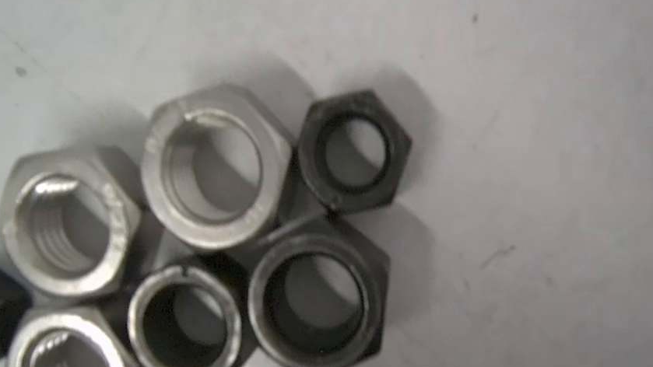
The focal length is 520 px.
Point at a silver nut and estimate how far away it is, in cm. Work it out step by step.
Position in the image: (210, 218)
Edges: (144, 154), (285, 181)
Span in pixels = √((285 - 144)² + (181 - 154)²) = 144 px
Actual span ≈ 2.4 cm
Distance = focal length · actual span / span in pixels = 520 · 2.4 / 144 = 8.7 cm
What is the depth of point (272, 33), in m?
0.092
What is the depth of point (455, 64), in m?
0.090
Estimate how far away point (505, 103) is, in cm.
9.0
